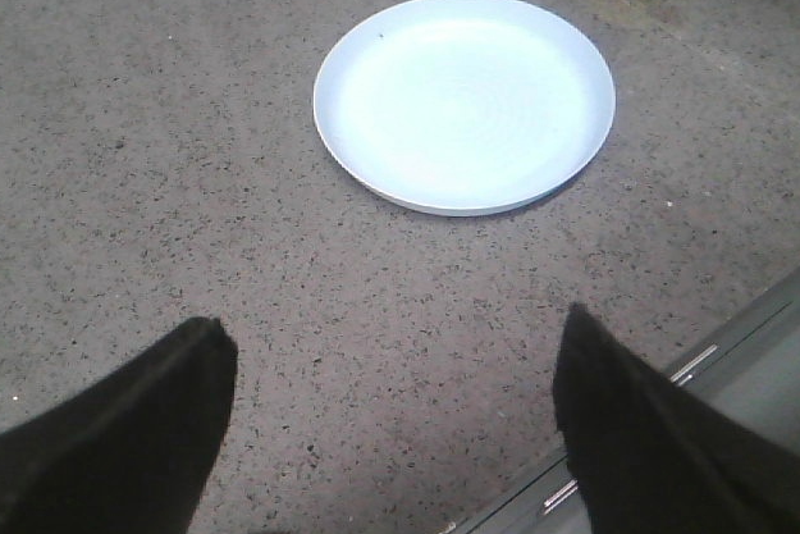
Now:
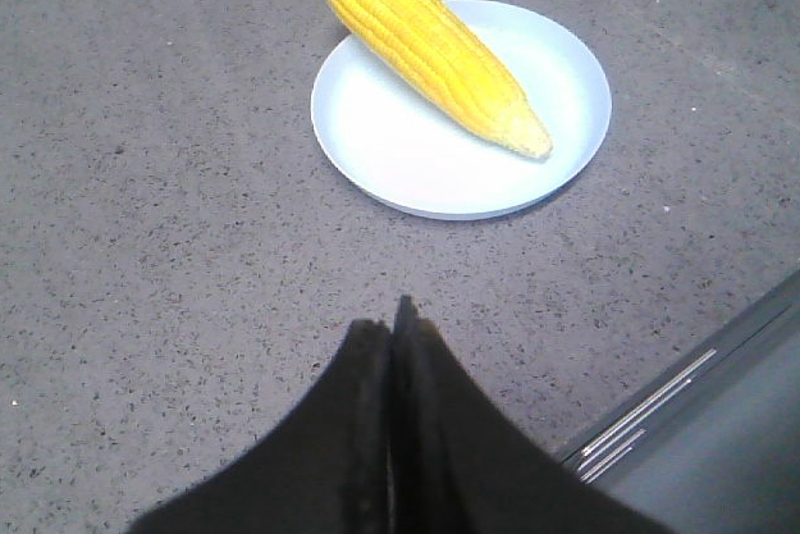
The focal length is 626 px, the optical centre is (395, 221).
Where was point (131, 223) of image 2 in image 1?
[131, 218]
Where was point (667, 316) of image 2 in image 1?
[669, 312]
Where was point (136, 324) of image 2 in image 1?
[137, 319]
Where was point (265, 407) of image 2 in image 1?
[267, 403]
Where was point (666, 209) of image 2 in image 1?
[669, 204]
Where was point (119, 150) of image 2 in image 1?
[120, 145]
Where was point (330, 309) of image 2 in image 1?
[332, 304]
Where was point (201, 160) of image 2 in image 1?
[202, 155]
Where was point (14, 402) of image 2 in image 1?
[15, 397]
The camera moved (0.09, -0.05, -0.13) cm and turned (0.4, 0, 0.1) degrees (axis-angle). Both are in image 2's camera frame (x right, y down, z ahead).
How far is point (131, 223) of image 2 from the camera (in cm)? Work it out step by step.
In image 1: (131, 218)
Lens distortion: small
With the camera's turn undone = (131, 218) rotated by (-0.4, 0, -0.1) degrees = (131, 223)
Parallax in x = 131 - 131 = 0 px, too small to triangulate
Depth ≈ 37.2 cm
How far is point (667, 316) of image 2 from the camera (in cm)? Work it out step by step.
In image 1: (669, 312)
Lens distortion: small
With the camera's turn undone = (669, 312) rotated by (-0.4, 0, -0.1) degrees = (669, 316)
Parallax in x = 669 - 667 = 2 px, too small to triangulate
Depth ≈ 31.8 cm
